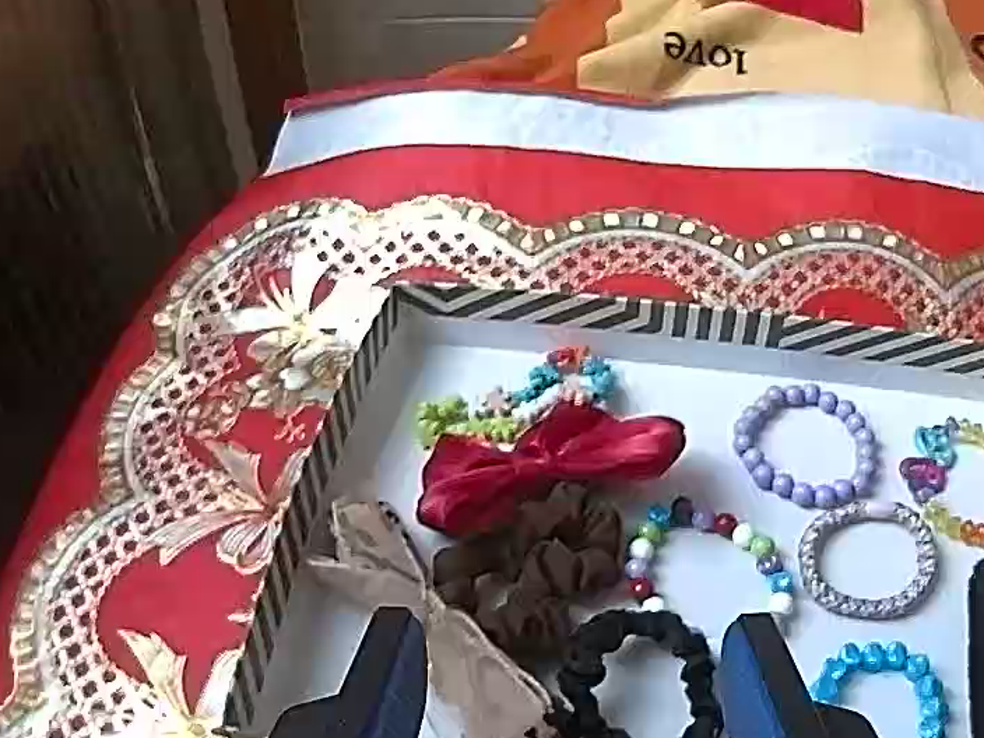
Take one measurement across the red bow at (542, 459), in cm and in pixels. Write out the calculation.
Real size ≈ 10.4 cm
Opposite edges: (419, 499), (671, 418)
Apparent size = √((671 - 419)² + (499 - 418)²) = 265 px
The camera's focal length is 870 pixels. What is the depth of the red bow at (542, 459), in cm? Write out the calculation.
Distance = focal length × real size / apparent size = 870 × 10.4 / 265 = 34.1 cm
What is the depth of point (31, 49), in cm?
44.1
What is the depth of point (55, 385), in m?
0.53
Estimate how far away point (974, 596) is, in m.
0.30
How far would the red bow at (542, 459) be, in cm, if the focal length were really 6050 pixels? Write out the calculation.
Distance = focal length × real size / apparent size = 6050 × 10.4 / 265 = 237.4 cm
